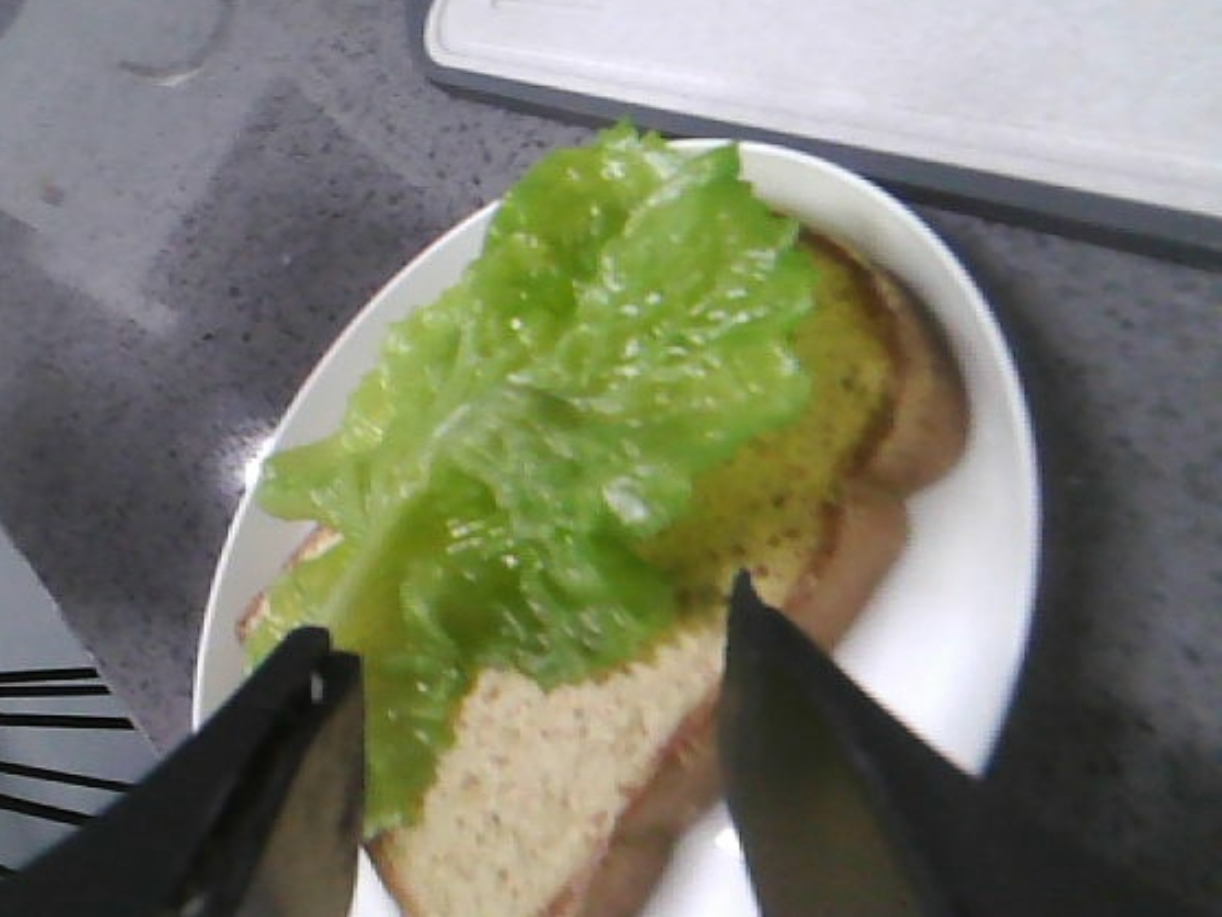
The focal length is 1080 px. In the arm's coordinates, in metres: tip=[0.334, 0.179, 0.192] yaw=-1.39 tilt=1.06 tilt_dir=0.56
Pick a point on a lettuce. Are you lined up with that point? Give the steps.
Lettuce: pixel (564, 406)
Going straight down, the gripper lands at: (540, 698)
Error right in the picture ≈ -0.019 m (as if seen from straight overhead; perspective puts the point's pixel right of the landing spot)
Error up in the picture ≈ 0.064 m
Picture right, in the arm's axes = (cos(yaw), sin(yaw)) = (cos(-1.39), sin(-1.39)) = (0.180, -0.984)
Picture up, in the arm's axes = (-sin(yaw), cos(yaw)) = (0.984, 0.180)
Move = error right × picture right + error up × picture up = -0.019 × (0.180, -0.984) + 0.064 × (0.984, 0.180) = (0.060, 0.030) m
Goal = tip + move = (0.334, 0.179) + (0.060, 0.030) = (0.394, 0.209) m
Distance to move = √(0.060² + 0.030²) = 0.067 m
Lined up (within 0.02 m)? 0.067 ≥ 0.02, so no
